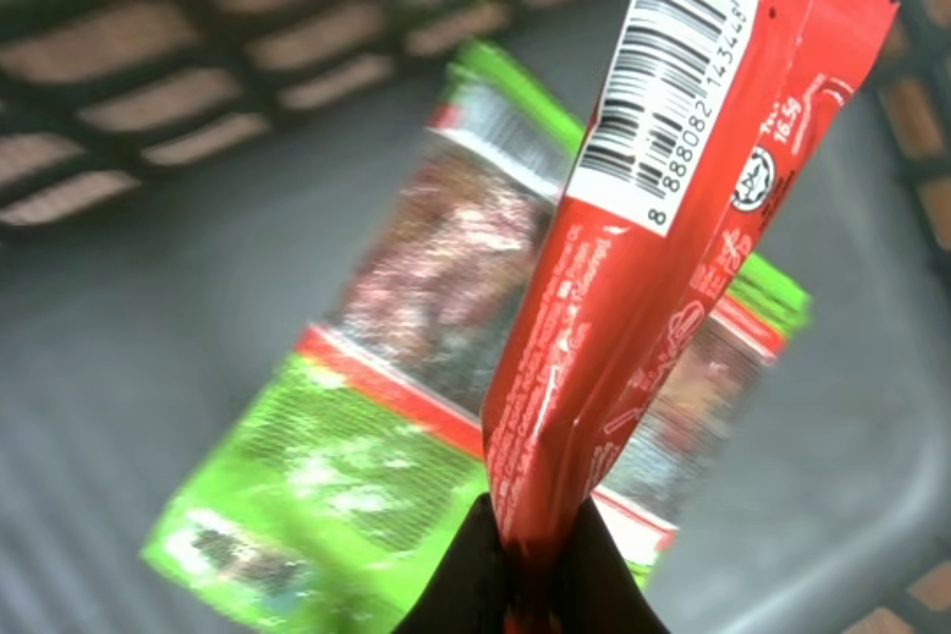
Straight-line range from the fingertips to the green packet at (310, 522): 9 cm.
